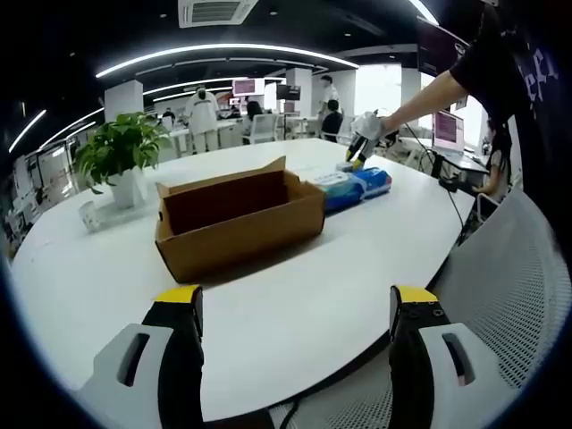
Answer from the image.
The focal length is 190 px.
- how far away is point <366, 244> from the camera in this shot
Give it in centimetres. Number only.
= 34.3
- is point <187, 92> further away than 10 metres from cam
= nope
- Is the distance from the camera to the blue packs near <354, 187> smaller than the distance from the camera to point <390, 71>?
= yep
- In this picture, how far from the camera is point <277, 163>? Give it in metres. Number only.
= 0.488
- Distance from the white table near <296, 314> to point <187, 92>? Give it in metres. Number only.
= 7.254
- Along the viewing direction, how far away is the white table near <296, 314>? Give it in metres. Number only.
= 0.223
